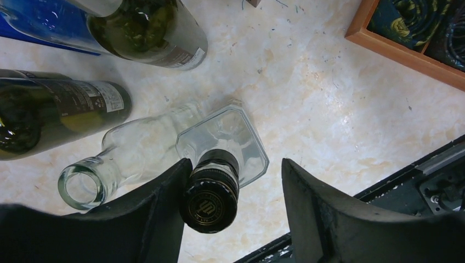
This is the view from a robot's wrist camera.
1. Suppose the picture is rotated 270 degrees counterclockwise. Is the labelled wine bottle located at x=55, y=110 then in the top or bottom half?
Top.
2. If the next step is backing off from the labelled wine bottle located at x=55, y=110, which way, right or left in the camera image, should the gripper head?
Right.
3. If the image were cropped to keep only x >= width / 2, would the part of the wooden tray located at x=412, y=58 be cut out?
No.
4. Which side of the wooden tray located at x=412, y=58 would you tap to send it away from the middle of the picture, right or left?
Left.
